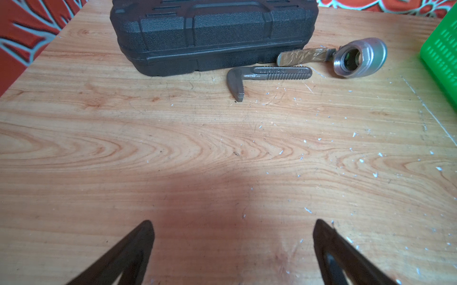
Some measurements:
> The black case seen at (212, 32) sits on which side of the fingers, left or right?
Left
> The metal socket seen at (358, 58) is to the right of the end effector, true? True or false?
True
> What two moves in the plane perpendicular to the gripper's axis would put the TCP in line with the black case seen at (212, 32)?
21 millimeters left and 106 millimeters up
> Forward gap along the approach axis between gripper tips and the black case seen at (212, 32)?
Around 152 millimeters
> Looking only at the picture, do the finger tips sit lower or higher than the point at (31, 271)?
Higher
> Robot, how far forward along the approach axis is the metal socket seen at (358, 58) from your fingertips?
Around 176 millimeters
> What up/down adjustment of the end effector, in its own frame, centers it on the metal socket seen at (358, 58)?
81 millimeters up
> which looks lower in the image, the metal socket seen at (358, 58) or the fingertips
The fingertips
